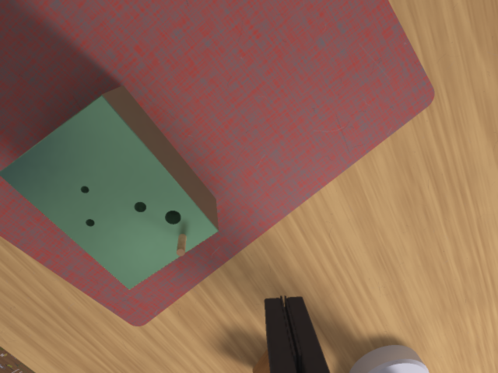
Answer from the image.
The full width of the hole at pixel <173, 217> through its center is 1cm.
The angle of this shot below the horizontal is 66 deg.
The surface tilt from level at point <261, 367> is 90 deg.
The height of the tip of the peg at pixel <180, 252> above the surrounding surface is 2cm.
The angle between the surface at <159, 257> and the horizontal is 0 deg.
